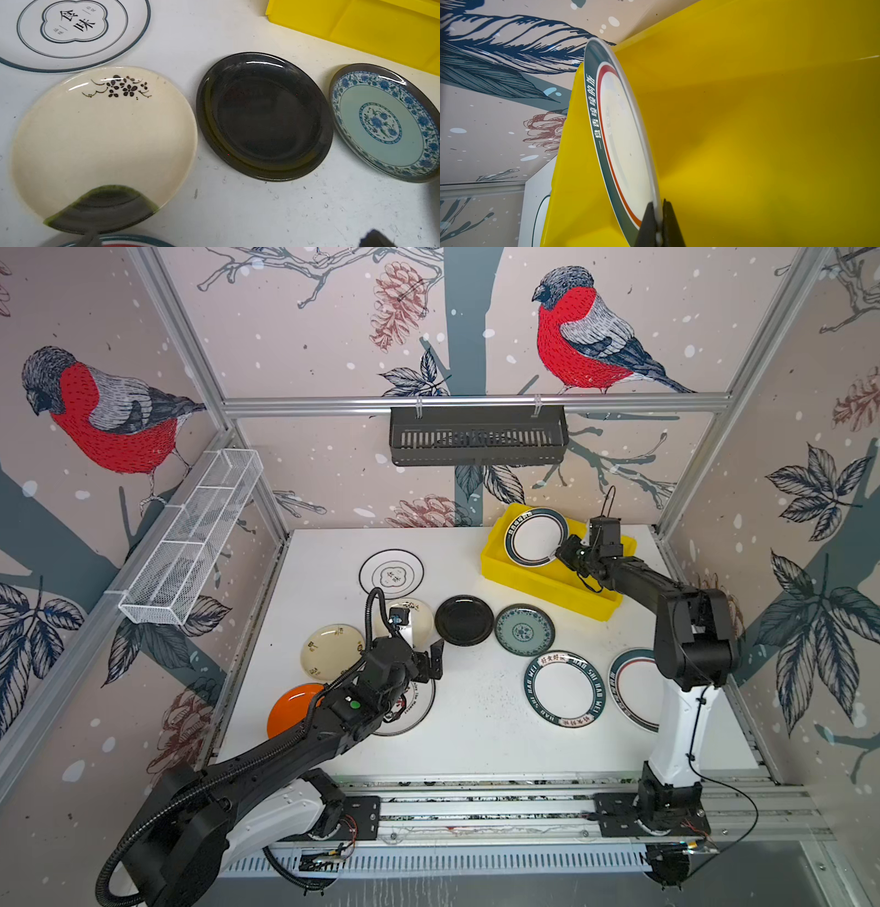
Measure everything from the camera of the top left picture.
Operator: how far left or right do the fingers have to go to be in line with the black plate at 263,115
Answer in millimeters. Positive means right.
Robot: 40
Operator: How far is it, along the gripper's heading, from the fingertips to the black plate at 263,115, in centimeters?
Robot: 19.5
